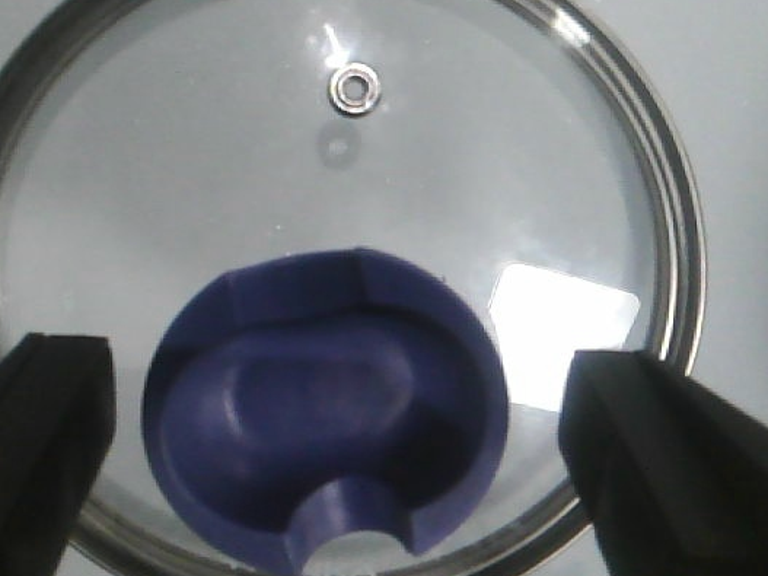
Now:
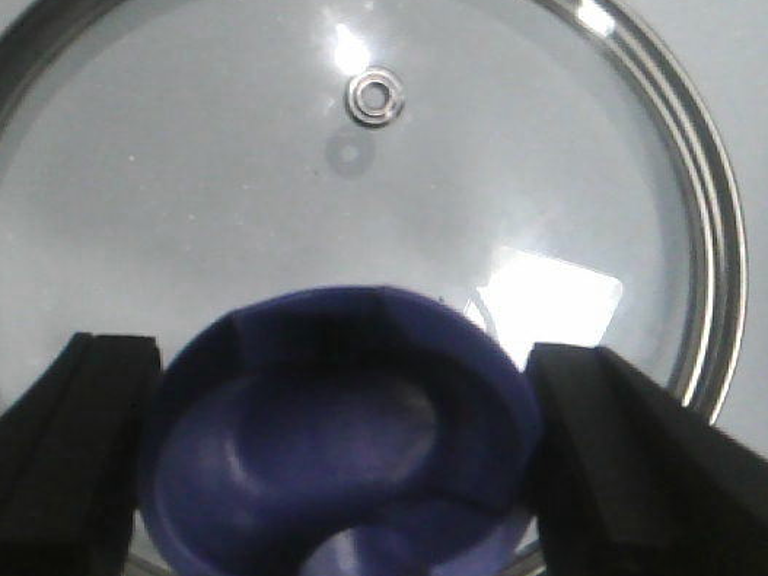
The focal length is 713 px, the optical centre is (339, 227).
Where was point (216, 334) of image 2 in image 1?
[206, 297]
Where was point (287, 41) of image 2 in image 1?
[281, 45]
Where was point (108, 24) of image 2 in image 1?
[118, 31]
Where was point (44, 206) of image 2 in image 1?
[61, 199]
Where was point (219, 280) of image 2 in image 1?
[221, 267]
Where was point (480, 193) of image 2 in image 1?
[462, 183]
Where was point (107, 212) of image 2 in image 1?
[118, 204]
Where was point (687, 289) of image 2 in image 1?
[661, 273]
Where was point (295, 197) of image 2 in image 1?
[290, 189]
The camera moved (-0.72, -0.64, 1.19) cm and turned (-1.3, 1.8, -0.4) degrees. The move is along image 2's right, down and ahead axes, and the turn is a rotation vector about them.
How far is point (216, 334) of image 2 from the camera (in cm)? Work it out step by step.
Same point in image 1: (206, 297)
Lens distortion: small
With the camera's turn undone = (206, 297) rotated by (1.3, -1.8, 0.4) degrees = (183, 280)
Shift in y = 280 − 334 = -54 px
Pixels from centre = 280 − 227 = 53 px
Depth = (focal length × move down − pixels from centre × move ahead) ÷ shift = (713 × (-0.64) − 53 × 1.19) ÷ (-54) = (-456.32 − 63.07) ÷ (-54) = -519.39 ÷ (-54) = 9.6 cm
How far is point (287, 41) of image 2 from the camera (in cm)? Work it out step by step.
Same point in image 1: (281, 45)
Lens distortion: small
With the camera's turn undone = (281, 45) rotated by (1.3, -1.8, 0.4) degrees = (259, 27)
Shift in x = 259 − 287 = -28 px
Pixels from centre = 259 − 339 = -80 px
Depth = (focal length × move right − pixels from centre × move ahead) ÷ shift = (713 × (-0.72) − (-80) × 1.19) ÷ (-28) = (-513.36 − (-95.2)) ÷ (-28) = -418.16 ÷ (-28) = 14.9 cm
